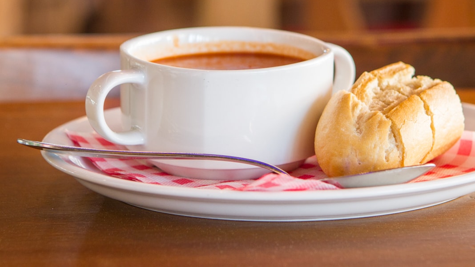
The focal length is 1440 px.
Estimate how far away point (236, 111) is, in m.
0.657
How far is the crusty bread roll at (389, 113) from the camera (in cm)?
64.9
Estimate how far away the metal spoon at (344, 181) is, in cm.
64.0
